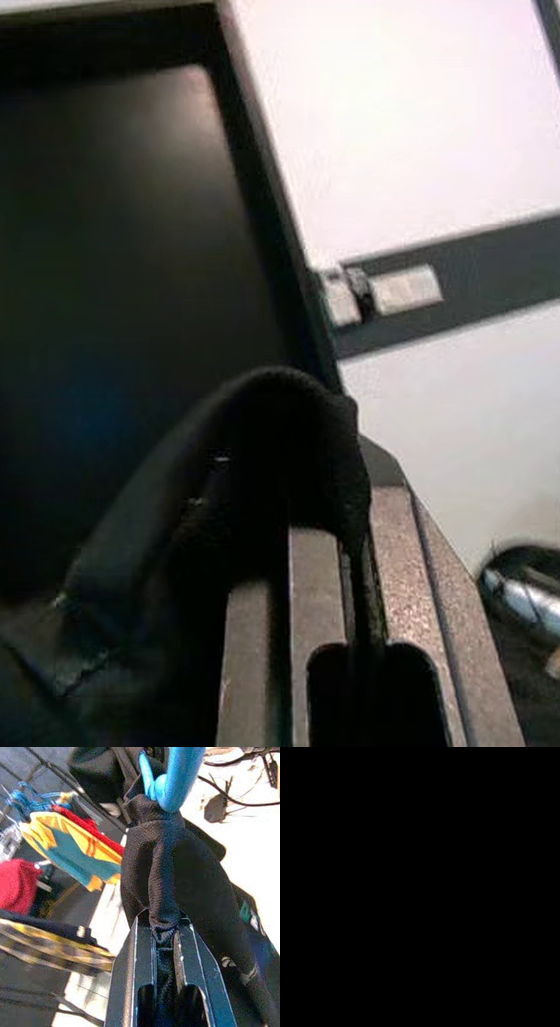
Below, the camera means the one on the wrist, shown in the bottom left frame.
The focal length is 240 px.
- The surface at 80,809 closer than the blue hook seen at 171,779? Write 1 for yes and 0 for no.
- 0
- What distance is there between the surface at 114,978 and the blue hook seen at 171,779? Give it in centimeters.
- 6.4 centimeters
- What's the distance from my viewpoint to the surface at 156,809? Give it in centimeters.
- 9.2 centimeters
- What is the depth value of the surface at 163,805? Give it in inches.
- 3.5 inches
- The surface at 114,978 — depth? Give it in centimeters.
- 6.9 centimeters
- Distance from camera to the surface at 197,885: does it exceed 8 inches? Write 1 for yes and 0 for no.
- 0
